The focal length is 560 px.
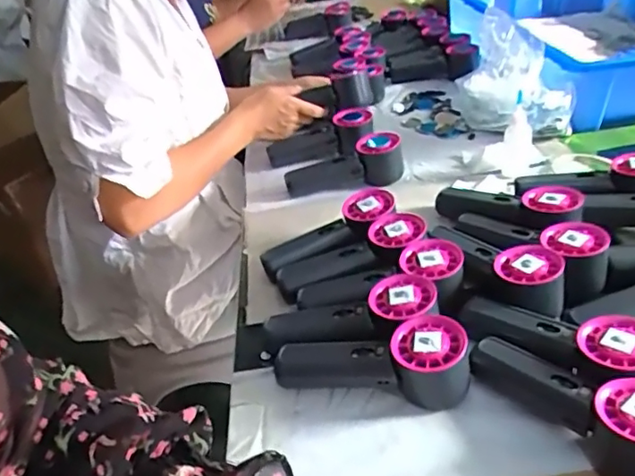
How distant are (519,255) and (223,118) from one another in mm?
472

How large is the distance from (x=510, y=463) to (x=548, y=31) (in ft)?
3.765

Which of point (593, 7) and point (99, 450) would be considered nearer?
point (99, 450)

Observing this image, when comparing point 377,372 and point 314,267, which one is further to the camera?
point 314,267

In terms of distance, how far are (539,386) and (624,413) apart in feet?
0.199

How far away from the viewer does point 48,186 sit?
1696mm

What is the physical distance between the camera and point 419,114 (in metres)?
0.928

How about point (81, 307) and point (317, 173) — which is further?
point (81, 307)

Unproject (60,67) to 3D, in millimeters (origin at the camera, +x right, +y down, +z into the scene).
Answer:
(-277, -184, 609)

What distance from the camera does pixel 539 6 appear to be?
1.320 metres

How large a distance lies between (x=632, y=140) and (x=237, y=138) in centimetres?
56.5

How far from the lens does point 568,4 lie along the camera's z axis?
1.309 meters

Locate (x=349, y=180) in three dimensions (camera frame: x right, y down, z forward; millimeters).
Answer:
(43, -77, 758)

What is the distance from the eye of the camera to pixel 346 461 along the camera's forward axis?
428mm

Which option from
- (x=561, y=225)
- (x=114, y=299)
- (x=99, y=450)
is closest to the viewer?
(x=99, y=450)

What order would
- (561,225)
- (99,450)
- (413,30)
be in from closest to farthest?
1. (99,450)
2. (561,225)
3. (413,30)

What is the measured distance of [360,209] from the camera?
0.611m

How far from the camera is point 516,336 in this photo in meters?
0.467

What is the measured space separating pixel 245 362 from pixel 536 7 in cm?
120.8

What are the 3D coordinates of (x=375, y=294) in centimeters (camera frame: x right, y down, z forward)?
(5.1, 5.0, 49.5)

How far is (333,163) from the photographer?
779mm

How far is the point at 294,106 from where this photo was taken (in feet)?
2.771

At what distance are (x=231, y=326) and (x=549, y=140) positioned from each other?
1.796 ft
